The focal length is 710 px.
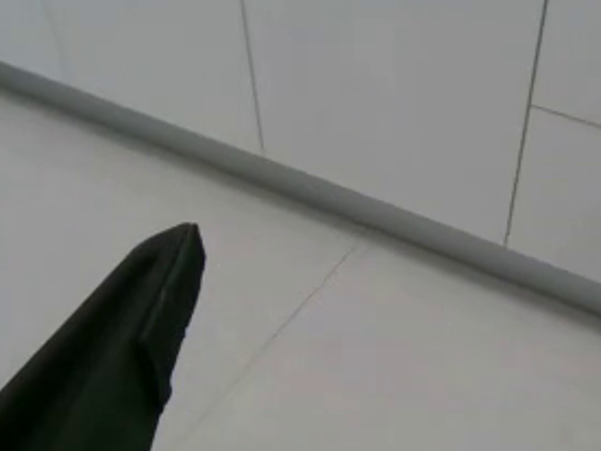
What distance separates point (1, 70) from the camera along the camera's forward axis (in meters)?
1.40

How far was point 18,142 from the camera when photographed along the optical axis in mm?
1304

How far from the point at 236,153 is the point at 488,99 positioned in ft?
1.54

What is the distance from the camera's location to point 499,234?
879 mm

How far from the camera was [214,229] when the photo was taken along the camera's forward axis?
109.8 cm

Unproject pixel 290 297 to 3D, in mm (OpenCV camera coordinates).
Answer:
(-11, 101, 984)

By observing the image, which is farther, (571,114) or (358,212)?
(358,212)

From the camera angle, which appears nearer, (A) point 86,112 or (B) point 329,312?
(B) point 329,312

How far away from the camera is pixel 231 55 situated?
990 mm

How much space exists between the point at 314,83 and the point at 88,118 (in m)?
0.55

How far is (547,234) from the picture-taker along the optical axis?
32.88 inches

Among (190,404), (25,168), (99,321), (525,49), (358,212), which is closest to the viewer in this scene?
(99,321)

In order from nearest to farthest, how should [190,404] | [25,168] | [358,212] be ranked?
1. [190,404]
2. [358,212]
3. [25,168]

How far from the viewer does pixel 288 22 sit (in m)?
0.90

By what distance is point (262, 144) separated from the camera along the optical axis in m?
1.05

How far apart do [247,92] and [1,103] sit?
23.47 inches

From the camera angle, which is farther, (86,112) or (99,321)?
(86,112)

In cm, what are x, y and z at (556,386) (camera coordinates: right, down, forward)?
(31.6, 20.1, 82.8)

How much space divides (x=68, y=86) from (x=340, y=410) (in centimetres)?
74.1

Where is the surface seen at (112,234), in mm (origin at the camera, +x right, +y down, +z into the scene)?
(-273, 17, 1117)

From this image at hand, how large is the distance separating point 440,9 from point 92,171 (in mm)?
680

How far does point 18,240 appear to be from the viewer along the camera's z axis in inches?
44.40

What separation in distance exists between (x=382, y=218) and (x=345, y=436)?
0.34 meters
